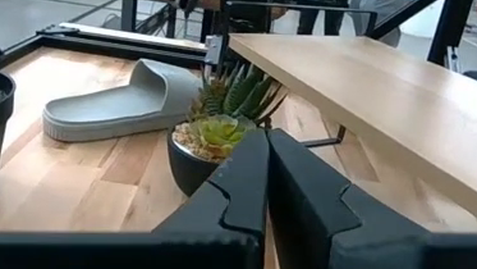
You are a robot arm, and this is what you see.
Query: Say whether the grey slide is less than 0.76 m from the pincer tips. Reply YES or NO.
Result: YES
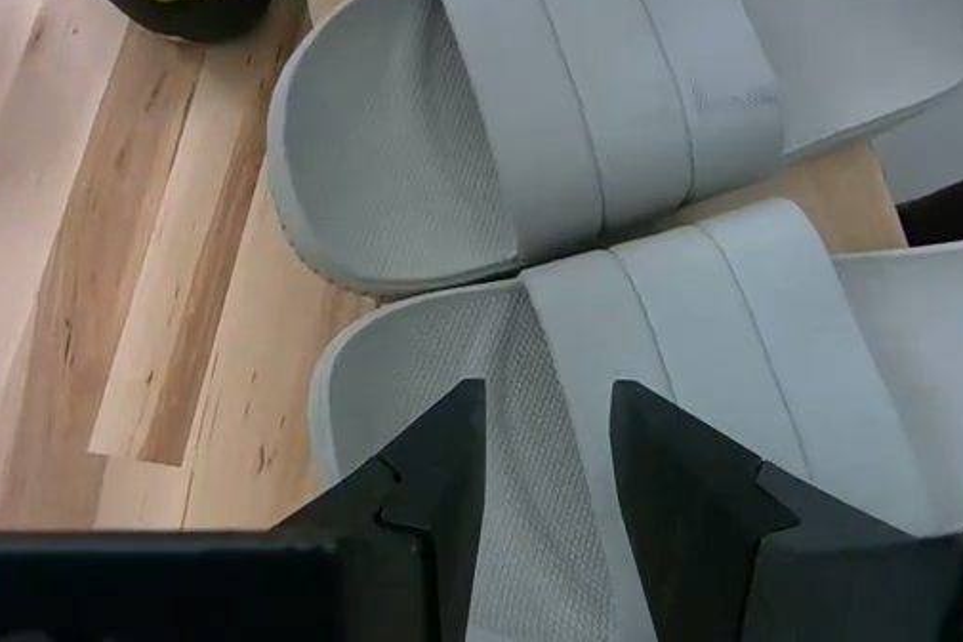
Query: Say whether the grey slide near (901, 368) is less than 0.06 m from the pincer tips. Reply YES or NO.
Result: NO
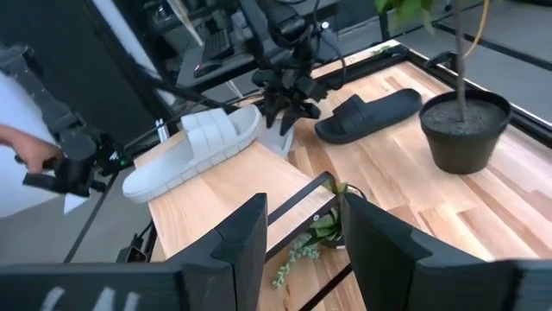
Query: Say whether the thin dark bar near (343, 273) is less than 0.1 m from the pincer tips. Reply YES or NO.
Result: NO
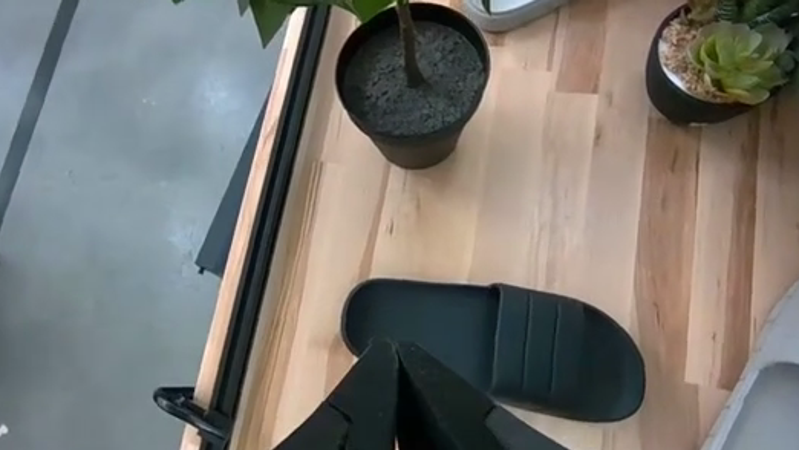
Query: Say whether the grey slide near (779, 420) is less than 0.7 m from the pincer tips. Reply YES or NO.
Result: YES
